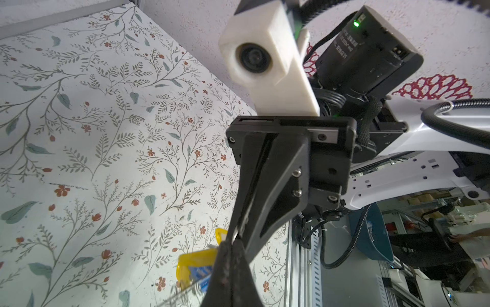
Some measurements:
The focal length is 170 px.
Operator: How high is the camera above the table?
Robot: 0.347m
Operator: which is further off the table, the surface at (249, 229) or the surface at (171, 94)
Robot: The surface at (249, 229)
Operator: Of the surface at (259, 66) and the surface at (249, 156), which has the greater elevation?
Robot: The surface at (259, 66)
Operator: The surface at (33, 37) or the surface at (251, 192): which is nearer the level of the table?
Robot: The surface at (33, 37)
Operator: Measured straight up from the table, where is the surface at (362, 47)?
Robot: 0.342m
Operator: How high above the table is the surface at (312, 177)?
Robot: 0.272m
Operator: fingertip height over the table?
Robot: 0.257m
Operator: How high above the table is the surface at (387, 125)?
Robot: 0.317m
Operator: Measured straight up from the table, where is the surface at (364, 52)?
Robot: 0.341m
